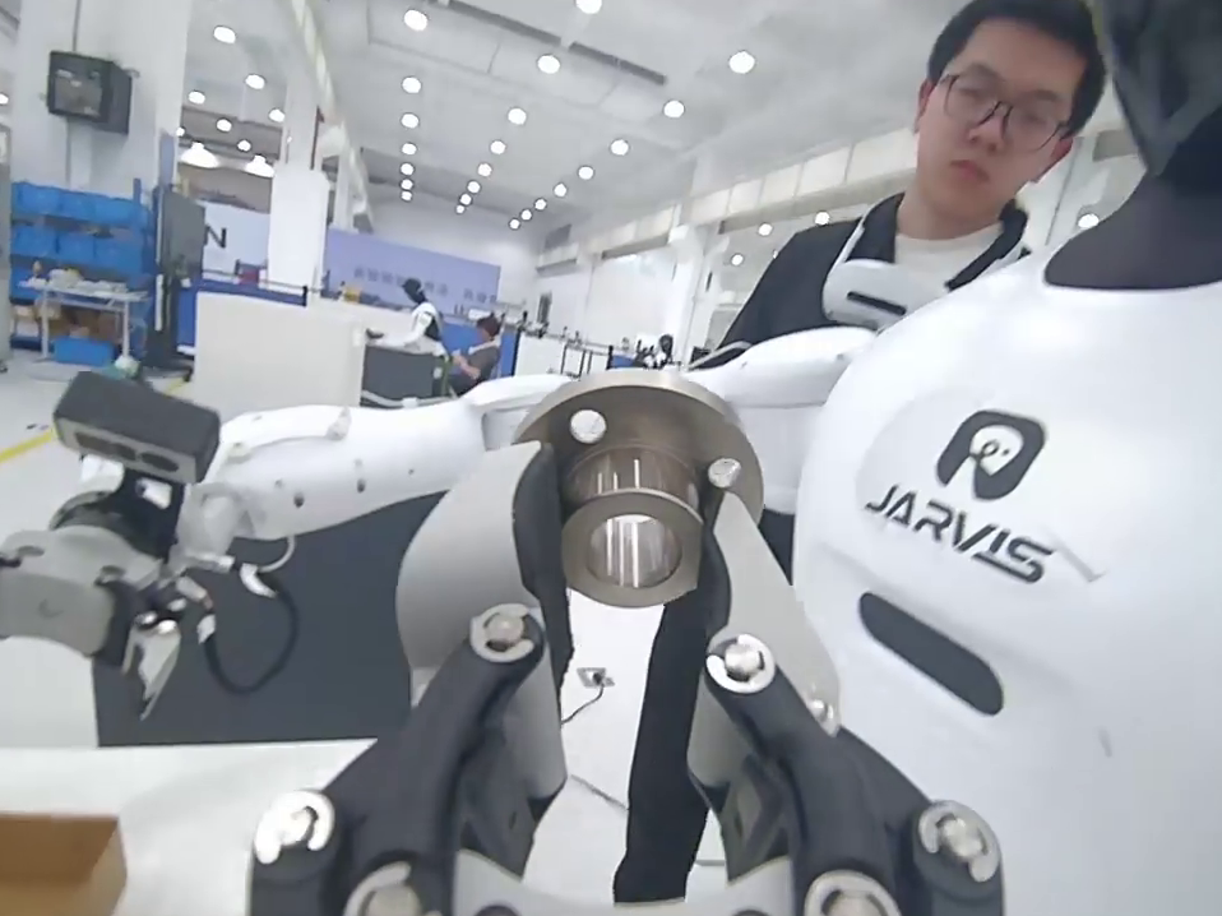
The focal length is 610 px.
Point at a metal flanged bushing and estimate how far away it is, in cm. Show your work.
Pixel: (634, 440)
Edges: (610, 371), (687, 590)
Span in the image = sqrt((687 - 610)^2 + (590 - 371)^2) = 232 px
Physical span: about 4.9 cm
Depth = focal length * physical span / span in the image = 610 * 4.9 / 232 = 12.9 cm
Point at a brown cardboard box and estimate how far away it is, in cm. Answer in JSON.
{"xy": [15, 898], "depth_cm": 41.2}
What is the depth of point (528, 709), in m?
0.091
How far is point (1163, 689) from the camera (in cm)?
15.5
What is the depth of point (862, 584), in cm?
24.7
